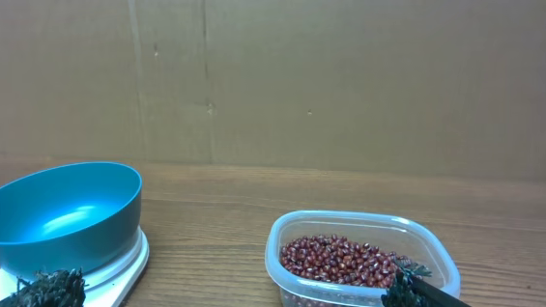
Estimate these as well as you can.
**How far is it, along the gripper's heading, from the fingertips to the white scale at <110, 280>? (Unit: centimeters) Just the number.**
17.4

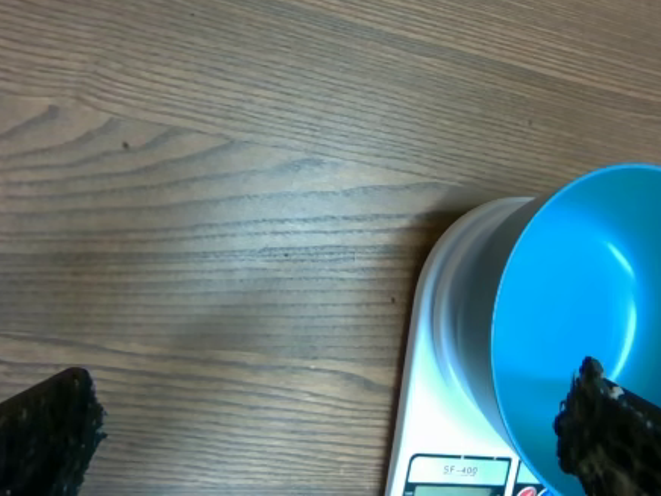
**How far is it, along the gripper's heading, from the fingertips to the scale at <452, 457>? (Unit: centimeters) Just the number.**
12.7

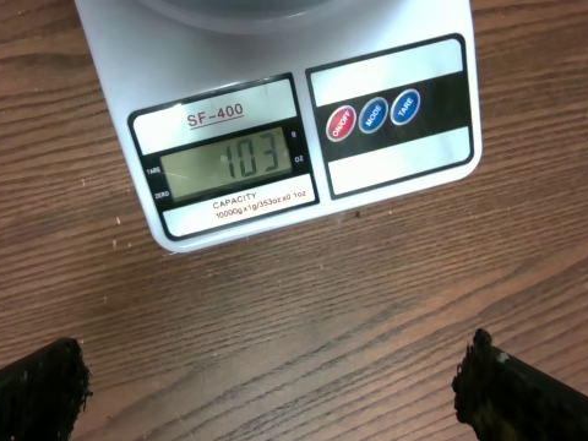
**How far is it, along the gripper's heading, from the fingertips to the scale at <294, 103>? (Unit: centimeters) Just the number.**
9.6

